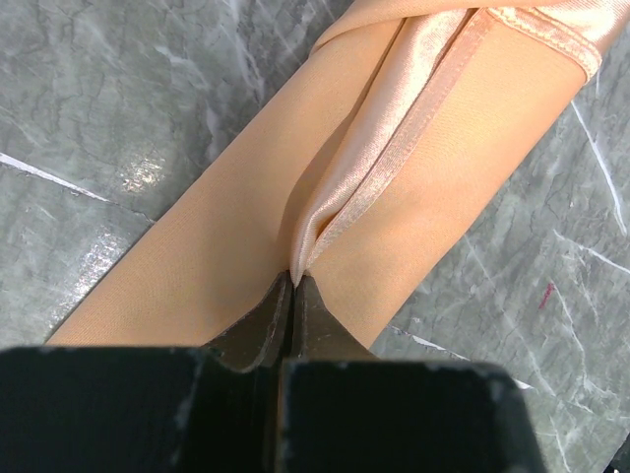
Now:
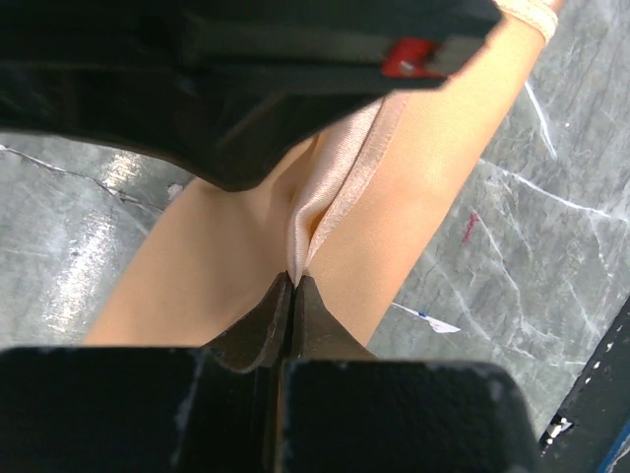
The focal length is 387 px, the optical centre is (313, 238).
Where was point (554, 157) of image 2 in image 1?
[624, 233]
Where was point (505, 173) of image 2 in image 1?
[581, 248]
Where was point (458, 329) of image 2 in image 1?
[528, 386]
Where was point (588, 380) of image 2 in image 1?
out of view
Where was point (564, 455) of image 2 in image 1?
out of view
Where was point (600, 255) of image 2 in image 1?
out of view
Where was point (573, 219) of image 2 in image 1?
out of view
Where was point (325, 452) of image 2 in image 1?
on the gripper
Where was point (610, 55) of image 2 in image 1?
out of view
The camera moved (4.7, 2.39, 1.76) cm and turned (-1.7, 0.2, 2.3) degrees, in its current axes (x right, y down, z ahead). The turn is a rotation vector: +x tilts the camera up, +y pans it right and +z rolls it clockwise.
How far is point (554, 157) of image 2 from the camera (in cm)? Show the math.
Match in image 1: (624, 233)
Lens distortion: small
Corrected for the turn = (624, 233) rotated by (1.7, -0.2, -2.3) degrees = (622, 209)
Parallax in x = 622 − 554 = 68 px
Pixels from centre = 622 − 313 = 309 px
Depth = (focal length × move right − pixels from centre × move ahead) ÷ parallax = (387 × 4.7 − 309 × 1.76) ÷ 68 = (1818.9 − 543.84) ÷ 68 = 1275.06 ÷ 68 = 18.8 cm
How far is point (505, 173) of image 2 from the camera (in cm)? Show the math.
Match in image 1: (581, 248)
Lens distortion: small
Corrected for the turn = (581, 248) rotated by (1.7, -0.2, -2.3) degrees = (579, 226)
Parallax in x = 579 − 505 = 74 px
Pixels from centre = 579 − 313 = 266 px
Depth = (focal length × move right − pixels from centre × move ahead) ÷ parallax = (387 × 4.7 − 266 × 1.76) ÷ 74 = (1818.9 − 468.16) ÷ 74 = 1350.74 ÷ 74 = 18.3 cm
